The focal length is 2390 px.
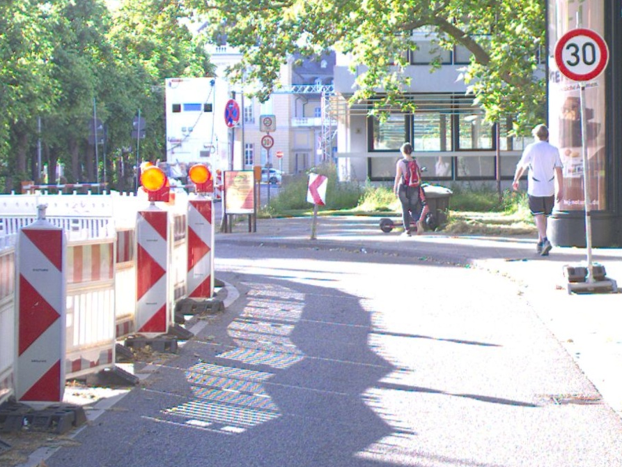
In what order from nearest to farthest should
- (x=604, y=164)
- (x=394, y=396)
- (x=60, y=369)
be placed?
1. (x=60, y=369)
2. (x=394, y=396)
3. (x=604, y=164)

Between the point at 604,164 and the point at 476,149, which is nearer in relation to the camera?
the point at 604,164

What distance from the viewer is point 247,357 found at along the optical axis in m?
19.8

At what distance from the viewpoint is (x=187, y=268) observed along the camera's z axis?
786 inches

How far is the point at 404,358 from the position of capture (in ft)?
64.0

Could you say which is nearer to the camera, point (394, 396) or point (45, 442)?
point (45, 442)

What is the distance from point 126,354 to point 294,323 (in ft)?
21.0

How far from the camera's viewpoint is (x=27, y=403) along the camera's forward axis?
14576mm

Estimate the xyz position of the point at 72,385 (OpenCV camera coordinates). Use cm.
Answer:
(-140, 89, 1410)

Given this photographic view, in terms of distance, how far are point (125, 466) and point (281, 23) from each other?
45045 millimetres

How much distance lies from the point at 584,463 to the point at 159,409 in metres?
3.56

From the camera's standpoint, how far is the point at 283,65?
64456mm

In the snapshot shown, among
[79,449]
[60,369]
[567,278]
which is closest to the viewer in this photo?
[79,449]

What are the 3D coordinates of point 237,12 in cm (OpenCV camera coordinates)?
(-193, -574, 6252)

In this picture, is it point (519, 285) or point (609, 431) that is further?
point (519, 285)

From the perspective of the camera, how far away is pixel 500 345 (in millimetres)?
20725

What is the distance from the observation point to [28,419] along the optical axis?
13.8m

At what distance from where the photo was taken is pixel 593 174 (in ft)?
121

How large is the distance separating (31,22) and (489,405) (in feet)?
202

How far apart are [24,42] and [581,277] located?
44.7m

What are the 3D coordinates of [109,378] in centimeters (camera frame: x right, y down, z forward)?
(-142, 101, 1686)

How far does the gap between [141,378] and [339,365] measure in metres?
2.50

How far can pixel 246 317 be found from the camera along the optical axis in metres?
24.0
